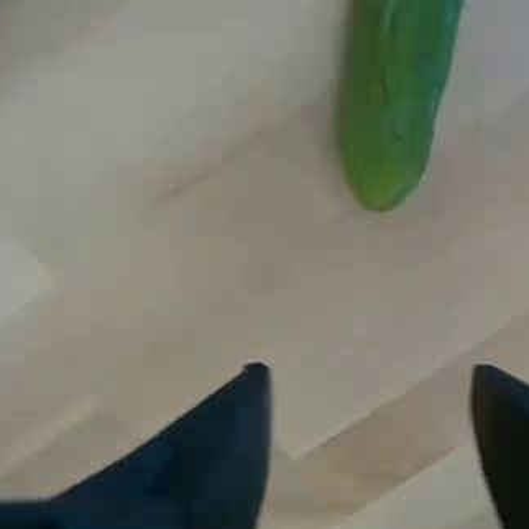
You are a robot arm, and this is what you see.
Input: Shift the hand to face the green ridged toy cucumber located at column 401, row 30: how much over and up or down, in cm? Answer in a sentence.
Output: The move is 1.6 centimeters to the right and 7.9 centimeters up.
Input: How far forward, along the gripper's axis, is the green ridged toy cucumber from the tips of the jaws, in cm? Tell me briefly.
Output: 11.2 centimeters.
